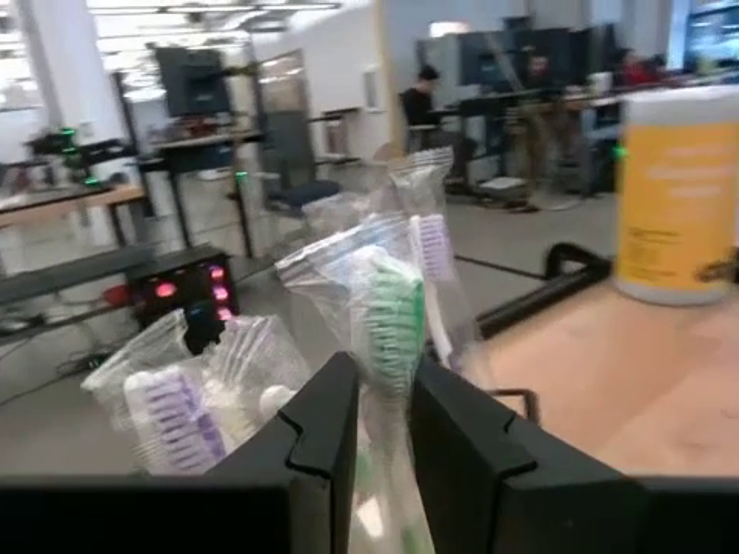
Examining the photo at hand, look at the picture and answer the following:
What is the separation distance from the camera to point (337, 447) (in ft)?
0.215

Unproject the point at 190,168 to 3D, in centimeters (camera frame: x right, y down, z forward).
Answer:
(-107.8, -65.0, 291.4)

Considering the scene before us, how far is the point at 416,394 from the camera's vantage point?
0.303 ft

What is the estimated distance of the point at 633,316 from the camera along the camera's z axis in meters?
0.534

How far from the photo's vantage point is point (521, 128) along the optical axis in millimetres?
4742

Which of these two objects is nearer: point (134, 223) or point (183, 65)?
point (134, 223)

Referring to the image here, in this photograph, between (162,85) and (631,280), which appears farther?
(162,85)

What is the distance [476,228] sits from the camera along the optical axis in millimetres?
4156

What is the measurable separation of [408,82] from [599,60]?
1776 mm

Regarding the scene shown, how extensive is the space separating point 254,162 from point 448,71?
7.533 feet

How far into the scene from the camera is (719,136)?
48.4cm

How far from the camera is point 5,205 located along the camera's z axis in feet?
6.796

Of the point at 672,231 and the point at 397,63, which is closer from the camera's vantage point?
the point at 672,231

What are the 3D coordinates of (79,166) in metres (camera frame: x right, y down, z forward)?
(-1.470, -0.558, 2.406)

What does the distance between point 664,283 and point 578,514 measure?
0.574 meters

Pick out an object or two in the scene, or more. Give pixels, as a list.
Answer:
- bagged toothbrush [396, 333]

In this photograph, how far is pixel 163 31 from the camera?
440.2 centimetres

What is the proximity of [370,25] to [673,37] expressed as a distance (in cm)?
300.4
